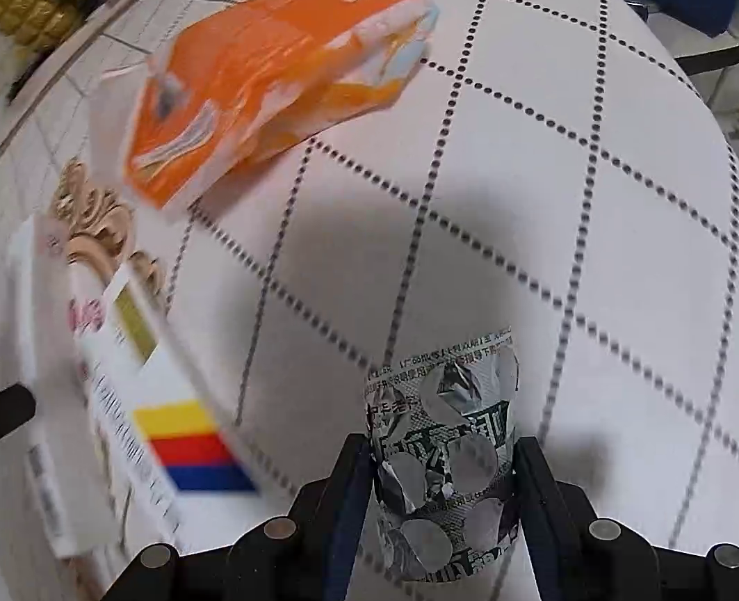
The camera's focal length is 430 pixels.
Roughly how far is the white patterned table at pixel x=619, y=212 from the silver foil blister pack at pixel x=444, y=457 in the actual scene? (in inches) 4.7 in
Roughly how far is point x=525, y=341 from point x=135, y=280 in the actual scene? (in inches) 8.6 in
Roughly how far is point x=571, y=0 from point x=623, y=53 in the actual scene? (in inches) 1.8 in
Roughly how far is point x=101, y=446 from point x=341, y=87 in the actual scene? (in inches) 9.8 in
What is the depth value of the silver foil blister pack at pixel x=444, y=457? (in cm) 9.6 cm
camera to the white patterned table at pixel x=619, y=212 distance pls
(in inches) 5.8 in
